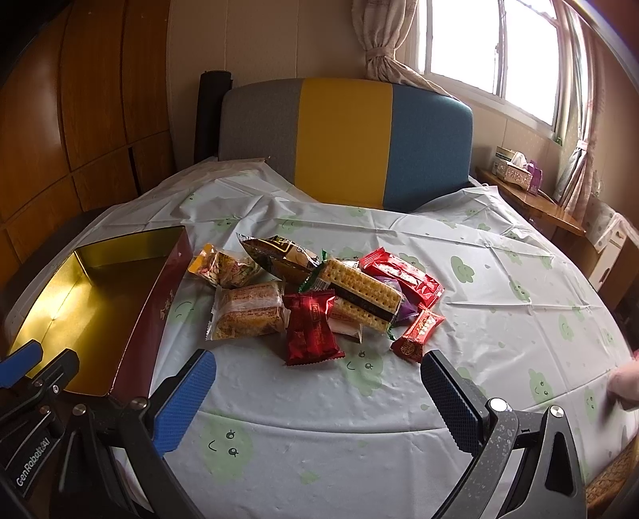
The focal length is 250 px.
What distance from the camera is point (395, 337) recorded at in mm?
252

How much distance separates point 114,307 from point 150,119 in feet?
4.31

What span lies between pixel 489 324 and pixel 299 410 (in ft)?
0.87

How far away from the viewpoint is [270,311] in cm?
23.9

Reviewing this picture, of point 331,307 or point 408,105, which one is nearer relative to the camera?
point 331,307

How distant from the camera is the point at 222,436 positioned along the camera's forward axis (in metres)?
0.16

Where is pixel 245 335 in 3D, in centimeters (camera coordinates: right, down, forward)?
(-7.4, 5.9, 24.3)

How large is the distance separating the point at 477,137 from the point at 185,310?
1.52 meters

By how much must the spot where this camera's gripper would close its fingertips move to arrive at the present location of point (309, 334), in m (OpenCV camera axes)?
(-0.008, 0.014, 0.094)

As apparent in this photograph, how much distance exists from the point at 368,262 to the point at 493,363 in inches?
8.52

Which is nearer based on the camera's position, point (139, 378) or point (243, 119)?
point (139, 378)

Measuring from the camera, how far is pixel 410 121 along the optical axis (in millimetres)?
790

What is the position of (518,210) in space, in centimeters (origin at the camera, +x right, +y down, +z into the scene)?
(81.0, -27.5, 71.1)

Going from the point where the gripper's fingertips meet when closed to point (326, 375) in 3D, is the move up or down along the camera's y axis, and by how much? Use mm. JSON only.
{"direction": "down", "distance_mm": 53}

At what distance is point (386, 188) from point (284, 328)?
0.88m

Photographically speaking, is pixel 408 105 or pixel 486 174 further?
pixel 486 174

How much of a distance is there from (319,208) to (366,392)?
0.37 m

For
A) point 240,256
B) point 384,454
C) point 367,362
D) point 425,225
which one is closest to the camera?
point 384,454

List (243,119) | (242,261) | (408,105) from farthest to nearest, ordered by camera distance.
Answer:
(243,119)
(408,105)
(242,261)

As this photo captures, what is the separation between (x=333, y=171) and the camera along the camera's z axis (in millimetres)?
936

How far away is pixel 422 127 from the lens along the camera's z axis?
0.79 m

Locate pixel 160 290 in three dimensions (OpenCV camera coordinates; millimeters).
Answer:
(-173, 13, 231)

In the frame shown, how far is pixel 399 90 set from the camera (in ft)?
2.44

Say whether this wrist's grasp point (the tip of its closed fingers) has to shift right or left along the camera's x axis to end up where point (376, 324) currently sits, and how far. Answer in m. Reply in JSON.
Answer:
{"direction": "right", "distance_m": 0.058}

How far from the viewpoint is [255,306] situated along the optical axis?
0.24 m

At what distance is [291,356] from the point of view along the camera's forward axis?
0.22 meters

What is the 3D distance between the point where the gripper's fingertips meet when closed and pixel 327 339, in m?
0.10
